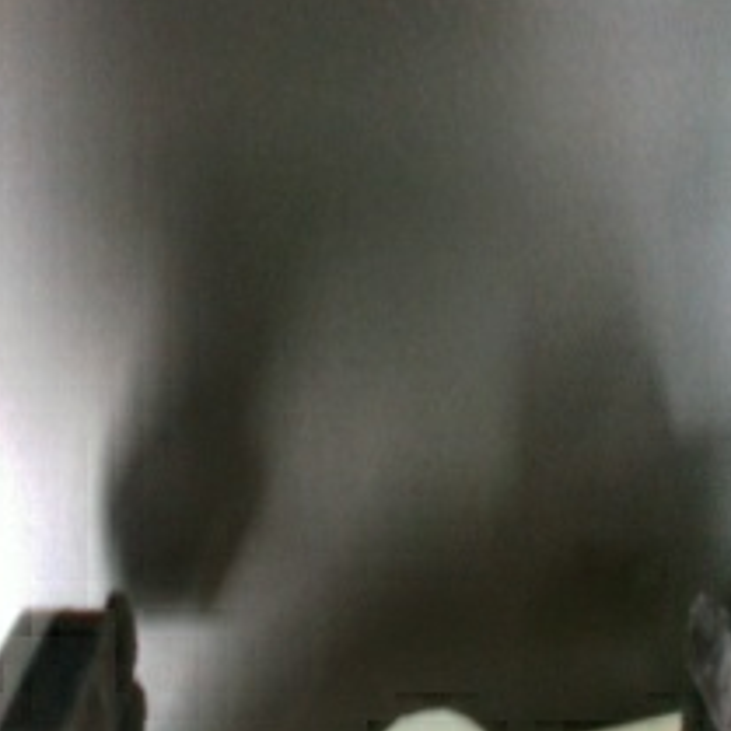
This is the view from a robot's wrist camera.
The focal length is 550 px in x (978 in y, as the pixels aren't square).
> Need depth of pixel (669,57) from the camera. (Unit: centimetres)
7.6 cm.
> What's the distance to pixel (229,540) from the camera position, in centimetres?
8.8 cm.
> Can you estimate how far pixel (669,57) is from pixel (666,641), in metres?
0.057 m.
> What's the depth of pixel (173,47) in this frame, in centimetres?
7.2 cm.
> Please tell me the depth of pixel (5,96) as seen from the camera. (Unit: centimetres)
7.2 cm.
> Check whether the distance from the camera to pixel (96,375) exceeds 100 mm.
No.
